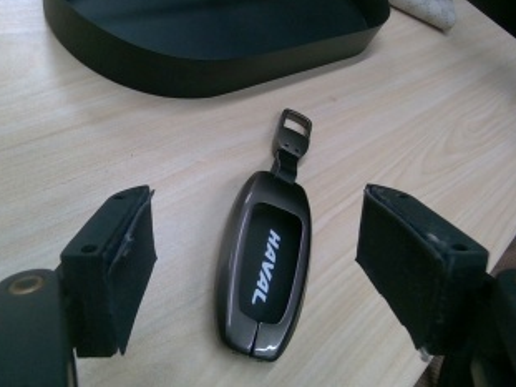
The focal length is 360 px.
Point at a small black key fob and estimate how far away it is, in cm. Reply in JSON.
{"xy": [264, 251], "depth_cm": 16.0}
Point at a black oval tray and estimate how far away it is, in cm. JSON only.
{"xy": [184, 42], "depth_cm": 24.2}
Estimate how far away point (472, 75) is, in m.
0.364
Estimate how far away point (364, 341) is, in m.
0.165
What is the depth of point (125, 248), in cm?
7.8
